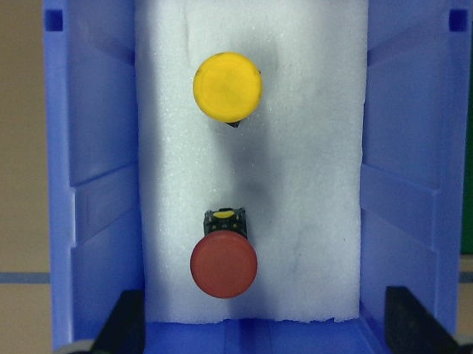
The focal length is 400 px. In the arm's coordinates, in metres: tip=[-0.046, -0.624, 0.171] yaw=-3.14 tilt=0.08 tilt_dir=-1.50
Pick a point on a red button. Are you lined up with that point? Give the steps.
Red button: at (223, 258)
Where the gripper would land: (254, 253)
Offset right in the picture ~ -0.017 m
Offset up in the picture ~ -0.002 m
Picture right, in the arm's axes = (cos(yaw), sin(yaw)) = (cos(-3.14), sin(-3.14)) = (-1.000, -0.002)
Picture up, in the arm's axes = (-sin(yaw), cos(yaw)) = (0.002, -1.000)
Move = offset right * picture right + offset up * picture up = -0.017 * (-1.000, -0.002) + (-0.002) * (0.002, -1.000) = (0.017, 0.002) m
New position = tip + move = (-0.046, -0.624) + (0.017, 0.002) = (-0.029, -0.622) m
Distance to move = sqrt(0.017**2 + 0.002**2) = 0.017 m
Lined up (within 0.02 m)? 0.017 < 0.02, so yes
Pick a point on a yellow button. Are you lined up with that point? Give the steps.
Yellow button: at (227, 85)
Where the gripper would land: (254, 253)
Offset right in the picture ~ -0.013 m
Offset up in the picture ~ 0.095 m
Picture right, in the arm's axes = (cos(yaw), sin(yaw)) = (cos(-3.14), sin(-3.14)) = (-1.000, -0.002)
Picture up, in the arm's axes = (-sin(yaw), cos(yaw)) = (0.002, -1.000)
Move = offset right * picture right + offset up * picture up = -0.013 * (-1.000, -0.002) + 0.095 * (0.002, -1.000) = (0.013, -0.095) m
New position = tip + move = (-0.046, -0.624) + (0.013, -0.095) = (-0.033, -0.719) m
Distance to move = sqrt(0.013**2 + (-0.095)**2) = 0.096 m
Lined up (within 0.02 m)? 0.096 >= 0.02, so no
